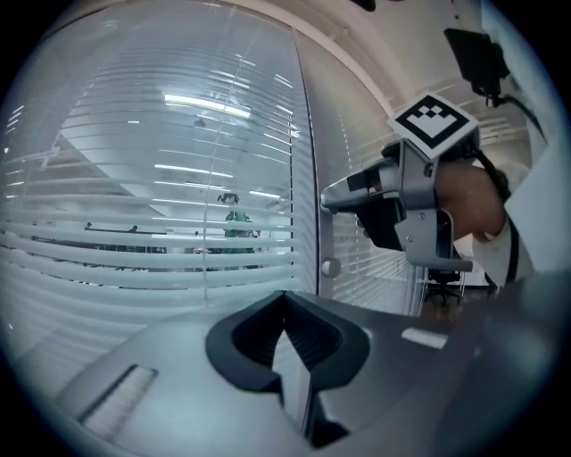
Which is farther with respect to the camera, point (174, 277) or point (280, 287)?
point (280, 287)

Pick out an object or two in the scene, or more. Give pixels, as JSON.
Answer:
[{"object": "slats", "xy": [152, 241]}]

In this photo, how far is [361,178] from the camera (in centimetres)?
11.4

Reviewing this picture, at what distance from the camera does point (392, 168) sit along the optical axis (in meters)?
0.093

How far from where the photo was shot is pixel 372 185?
0.110 meters

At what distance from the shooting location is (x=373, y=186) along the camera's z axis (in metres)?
0.110

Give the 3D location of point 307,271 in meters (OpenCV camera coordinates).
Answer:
(0.035, 0.064, 0.189)

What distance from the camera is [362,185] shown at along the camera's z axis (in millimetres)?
115

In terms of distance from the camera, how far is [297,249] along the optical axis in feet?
0.649

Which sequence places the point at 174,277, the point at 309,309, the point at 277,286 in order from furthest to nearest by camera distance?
1. the point at 277,286
2. the point at 174,277
3. the point at 309,309

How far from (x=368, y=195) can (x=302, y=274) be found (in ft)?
0.453

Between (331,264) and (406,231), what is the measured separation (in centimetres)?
10.8

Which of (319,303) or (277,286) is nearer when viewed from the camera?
(319,303)

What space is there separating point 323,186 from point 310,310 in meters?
0.180

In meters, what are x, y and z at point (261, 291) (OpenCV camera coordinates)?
(-0.027, 0.081, 0.160)

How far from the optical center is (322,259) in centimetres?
18.3

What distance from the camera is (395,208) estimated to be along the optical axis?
0.112 m

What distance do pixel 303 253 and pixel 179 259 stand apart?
0.520 feet
